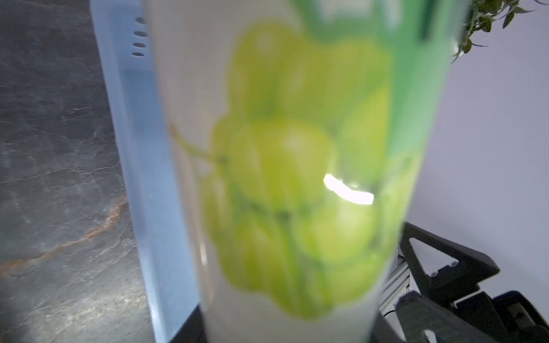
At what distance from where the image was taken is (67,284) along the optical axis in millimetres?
161

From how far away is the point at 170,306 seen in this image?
0.206 metres

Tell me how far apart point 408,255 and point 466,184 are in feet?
1.540

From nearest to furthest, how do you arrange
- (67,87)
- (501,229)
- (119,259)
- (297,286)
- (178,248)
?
(297,286) → (67,87) → (119,259) → (178,248) → (501,229)

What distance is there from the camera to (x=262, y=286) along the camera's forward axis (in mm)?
88

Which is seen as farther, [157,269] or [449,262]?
[157,269]

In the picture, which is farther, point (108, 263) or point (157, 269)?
point (157, 269)

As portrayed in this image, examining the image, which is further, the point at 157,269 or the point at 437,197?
the point at 437,197

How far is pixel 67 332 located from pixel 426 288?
0.980 ft

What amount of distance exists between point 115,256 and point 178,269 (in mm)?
56

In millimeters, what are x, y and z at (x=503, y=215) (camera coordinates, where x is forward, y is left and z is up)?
(440, -518, -93)

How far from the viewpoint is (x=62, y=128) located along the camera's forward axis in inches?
6.11

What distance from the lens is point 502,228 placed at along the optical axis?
445mm

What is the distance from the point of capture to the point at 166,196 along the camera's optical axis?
19.8 centimetres

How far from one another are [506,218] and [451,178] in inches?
4.97

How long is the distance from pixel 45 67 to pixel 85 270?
147mm

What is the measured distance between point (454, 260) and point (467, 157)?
17.81 inches

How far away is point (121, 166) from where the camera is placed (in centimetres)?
17.6

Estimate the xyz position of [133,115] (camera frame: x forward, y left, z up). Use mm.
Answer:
(179, 124, 46)

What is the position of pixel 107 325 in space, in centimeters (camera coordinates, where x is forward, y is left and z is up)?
(17.7, 14.5, -12.5)

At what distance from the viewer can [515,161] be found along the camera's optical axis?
419 millimetres

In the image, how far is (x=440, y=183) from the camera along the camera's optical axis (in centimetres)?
52.2

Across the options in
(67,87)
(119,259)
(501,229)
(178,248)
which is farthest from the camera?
(501,229)
